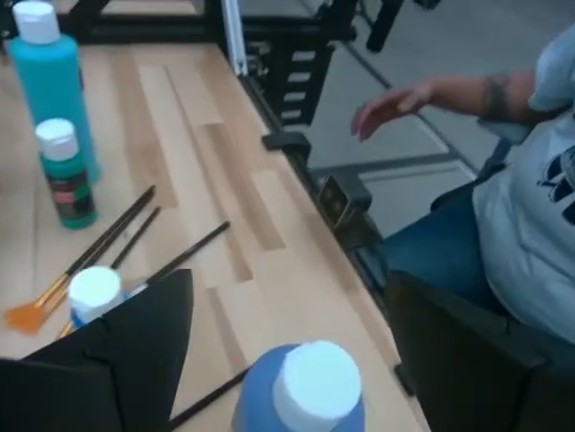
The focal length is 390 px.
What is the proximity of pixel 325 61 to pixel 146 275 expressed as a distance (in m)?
0.604

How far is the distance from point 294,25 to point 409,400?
652 mm

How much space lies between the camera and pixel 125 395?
0.061 meters

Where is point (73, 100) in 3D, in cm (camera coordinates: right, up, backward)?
(-18.3, 9.9, -32.0)

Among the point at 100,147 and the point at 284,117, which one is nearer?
the point at 100,147

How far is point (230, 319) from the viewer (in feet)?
1.043

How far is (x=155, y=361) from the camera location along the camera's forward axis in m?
0.073

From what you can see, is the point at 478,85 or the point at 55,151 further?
the point at 478,85

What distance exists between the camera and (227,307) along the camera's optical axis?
32.5 cm

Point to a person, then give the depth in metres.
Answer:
(550, 180), 0.528 metres

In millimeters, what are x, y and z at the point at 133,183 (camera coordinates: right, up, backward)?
(-163, 35, -402)

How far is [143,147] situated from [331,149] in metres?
1.577

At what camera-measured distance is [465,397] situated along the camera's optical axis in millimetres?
75

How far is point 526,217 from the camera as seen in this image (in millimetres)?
575

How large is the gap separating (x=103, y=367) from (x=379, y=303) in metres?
0.328

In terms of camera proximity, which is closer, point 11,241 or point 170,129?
point 11,241

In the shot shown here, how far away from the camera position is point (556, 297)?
53.5cm

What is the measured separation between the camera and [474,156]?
212.9cm
